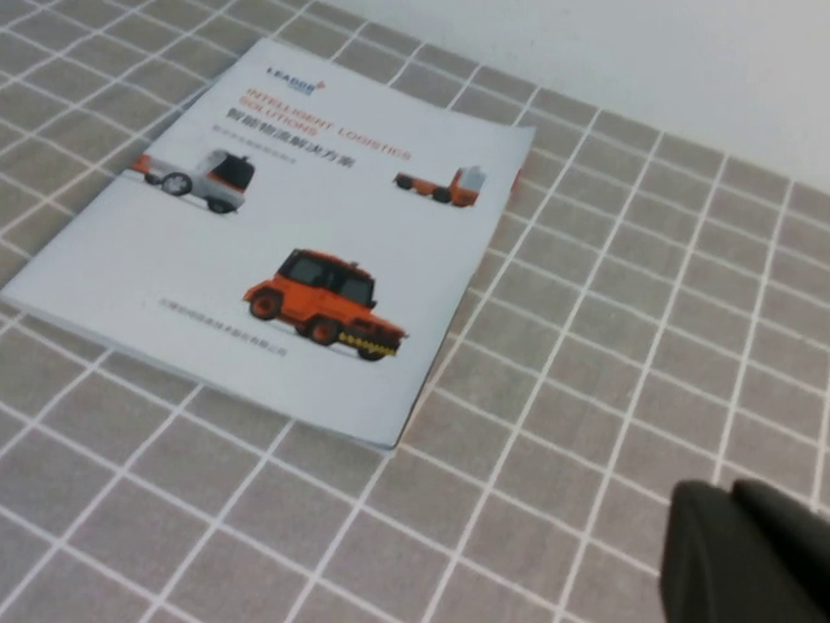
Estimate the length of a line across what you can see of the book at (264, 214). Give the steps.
Physical size ≈ 21.5 cm
Edge pixels: (133, 162), (463, 294)
Size in the image = √((463 − 133)² + (294 − 162)²) = 355 px
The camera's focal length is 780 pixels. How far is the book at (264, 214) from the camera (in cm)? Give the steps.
Distance = focal length × physical size ÷ size in the image = 780 × 21.5 ÷ 355 = 47.2 cm
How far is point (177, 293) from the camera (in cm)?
42.1
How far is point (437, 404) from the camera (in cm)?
40.3
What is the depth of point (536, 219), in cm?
50.9
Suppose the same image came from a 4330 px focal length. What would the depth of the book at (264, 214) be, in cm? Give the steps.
Distance = focal length × physical size ÷ size in the image = 4330 × 21.5 ÷ 355 = 262.2 cm
